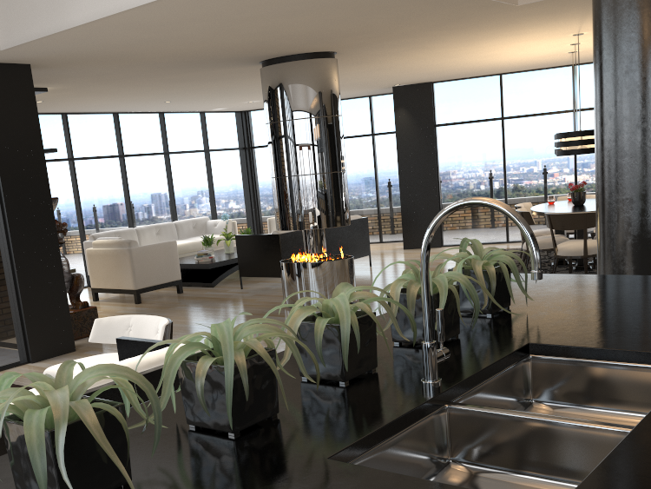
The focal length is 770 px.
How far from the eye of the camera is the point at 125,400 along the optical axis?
1458 millimetres

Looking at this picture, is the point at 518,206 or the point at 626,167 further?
the point at 518,206

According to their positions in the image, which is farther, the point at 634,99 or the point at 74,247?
the point at 74,247

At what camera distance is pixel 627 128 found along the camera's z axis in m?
3.76

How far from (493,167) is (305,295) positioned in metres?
5.59

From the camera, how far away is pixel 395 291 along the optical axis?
2.06 meters

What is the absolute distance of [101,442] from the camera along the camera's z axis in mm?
1164

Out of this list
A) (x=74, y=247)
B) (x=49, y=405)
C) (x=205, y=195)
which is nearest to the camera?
(x=49, y=405)

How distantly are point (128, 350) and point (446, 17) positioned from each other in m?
4.40

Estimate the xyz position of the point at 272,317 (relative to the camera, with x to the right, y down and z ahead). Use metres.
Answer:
(-0.58, 0.80, 8.33)

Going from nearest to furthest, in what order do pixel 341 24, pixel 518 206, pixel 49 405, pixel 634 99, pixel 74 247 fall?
1. pixel 49 405
2. pixel 634 99
3. pixel 341 24
4. pixel 518 206
5. pixel 74 247

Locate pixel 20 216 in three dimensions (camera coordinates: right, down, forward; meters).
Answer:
(-2.82, -0.26, 7.08)

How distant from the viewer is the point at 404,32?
759cm

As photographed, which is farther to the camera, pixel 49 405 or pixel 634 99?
pixel 634 99

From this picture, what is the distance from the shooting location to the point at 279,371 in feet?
6.44

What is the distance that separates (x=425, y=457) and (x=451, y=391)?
0.55ft

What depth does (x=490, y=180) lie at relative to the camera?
12991mm

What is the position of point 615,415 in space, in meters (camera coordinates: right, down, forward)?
(0.73, 0.43, 1.91)

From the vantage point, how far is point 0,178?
693cm

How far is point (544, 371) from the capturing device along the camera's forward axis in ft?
6.61

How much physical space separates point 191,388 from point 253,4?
4.57 m

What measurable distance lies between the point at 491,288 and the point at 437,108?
1109 centimetres

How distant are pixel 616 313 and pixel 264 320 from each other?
1.23 meters
